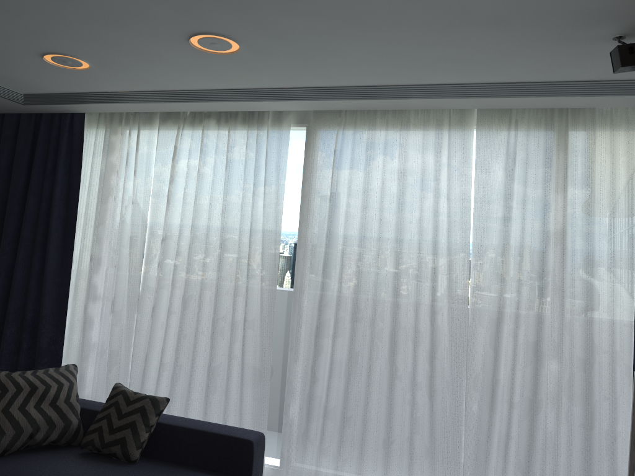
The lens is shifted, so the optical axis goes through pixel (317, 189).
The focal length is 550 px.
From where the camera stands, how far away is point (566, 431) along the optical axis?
124 inches

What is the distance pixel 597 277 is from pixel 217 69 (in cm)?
252

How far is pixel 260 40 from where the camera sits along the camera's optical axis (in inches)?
104

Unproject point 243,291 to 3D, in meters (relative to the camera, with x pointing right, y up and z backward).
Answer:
(-0.53, -0.74, -3.93)

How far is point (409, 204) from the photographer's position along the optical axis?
3612 mm

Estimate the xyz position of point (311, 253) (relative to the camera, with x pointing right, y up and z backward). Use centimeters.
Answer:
(-4, -44, -373)

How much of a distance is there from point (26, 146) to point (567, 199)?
13.6ft

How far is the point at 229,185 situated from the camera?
4.01 metres

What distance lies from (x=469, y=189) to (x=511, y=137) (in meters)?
0.41

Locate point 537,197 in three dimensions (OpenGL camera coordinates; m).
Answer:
(1.36, -0.05, -3.38)

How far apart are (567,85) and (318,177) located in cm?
166

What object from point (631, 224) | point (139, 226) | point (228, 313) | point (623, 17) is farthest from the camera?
point (139, 226)

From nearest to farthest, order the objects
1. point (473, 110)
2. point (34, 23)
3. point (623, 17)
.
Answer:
point (623, 17)
point (34, 23)
point (473, 110)

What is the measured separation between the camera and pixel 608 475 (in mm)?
3051

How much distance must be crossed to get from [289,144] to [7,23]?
198 cm

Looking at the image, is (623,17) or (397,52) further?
(397,52)

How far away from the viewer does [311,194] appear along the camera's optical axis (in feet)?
12.5

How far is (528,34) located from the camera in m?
2.34

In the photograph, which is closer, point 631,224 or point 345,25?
point 345,25

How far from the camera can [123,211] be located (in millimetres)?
4245

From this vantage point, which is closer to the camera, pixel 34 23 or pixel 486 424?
pixel 34 23

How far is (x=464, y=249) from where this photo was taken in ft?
11.3

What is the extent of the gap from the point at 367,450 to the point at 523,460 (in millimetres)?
925
